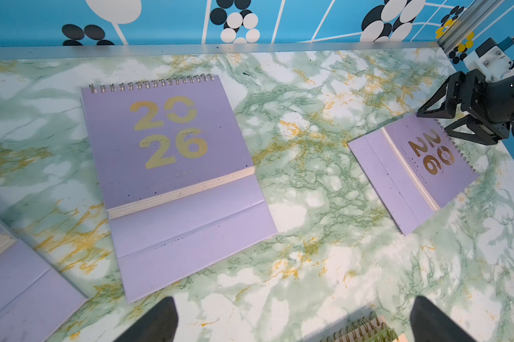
Relative to the camera, the lilac calendar at (x=173, y=146) sits at a depth of 10.5 inches.
From the hand's current position, the lilac calendar at (x=173, y=146) is to the left.
